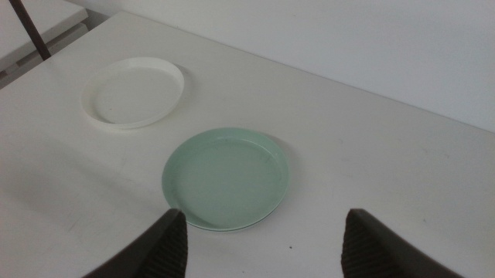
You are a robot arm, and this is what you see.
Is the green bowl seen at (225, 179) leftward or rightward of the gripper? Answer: left
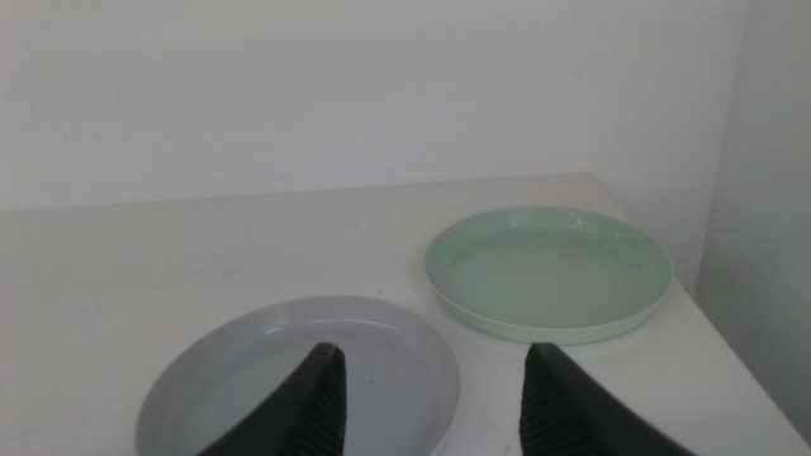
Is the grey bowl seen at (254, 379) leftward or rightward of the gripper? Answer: left
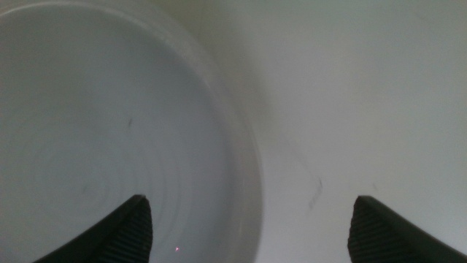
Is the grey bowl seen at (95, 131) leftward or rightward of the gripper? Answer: left
